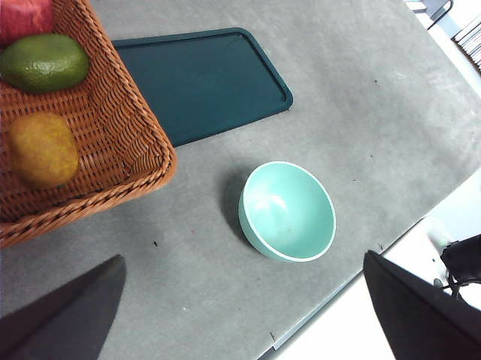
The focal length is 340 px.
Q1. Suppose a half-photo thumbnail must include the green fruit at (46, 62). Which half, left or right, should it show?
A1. Left.

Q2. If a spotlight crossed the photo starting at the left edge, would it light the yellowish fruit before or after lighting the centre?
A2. Before.

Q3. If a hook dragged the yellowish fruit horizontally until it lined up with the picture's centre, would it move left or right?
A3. Right.

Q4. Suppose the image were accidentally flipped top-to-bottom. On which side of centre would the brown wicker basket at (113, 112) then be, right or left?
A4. Left.

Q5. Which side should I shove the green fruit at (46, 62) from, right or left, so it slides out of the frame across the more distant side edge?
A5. Left.

